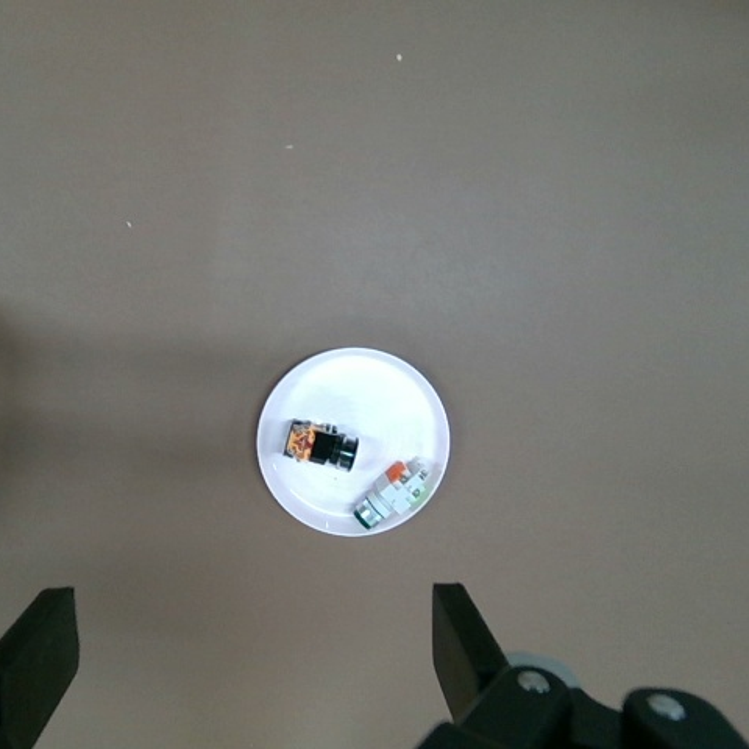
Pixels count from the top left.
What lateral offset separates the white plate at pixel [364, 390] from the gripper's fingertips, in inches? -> Right by 3 in
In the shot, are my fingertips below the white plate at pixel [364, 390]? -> Yes
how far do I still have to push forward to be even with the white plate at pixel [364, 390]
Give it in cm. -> 42 cm
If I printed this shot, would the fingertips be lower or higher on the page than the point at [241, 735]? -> Higher
